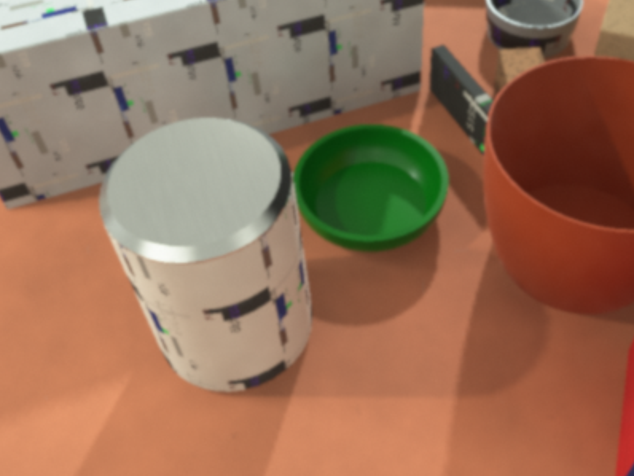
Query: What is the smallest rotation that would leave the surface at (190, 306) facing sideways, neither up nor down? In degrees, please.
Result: 0
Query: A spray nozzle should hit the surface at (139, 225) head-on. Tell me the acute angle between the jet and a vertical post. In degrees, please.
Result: 0
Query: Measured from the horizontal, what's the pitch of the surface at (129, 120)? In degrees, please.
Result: 90
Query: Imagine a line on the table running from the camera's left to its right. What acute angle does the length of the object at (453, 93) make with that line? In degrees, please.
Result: 66
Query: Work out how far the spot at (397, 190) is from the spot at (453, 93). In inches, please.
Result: 3
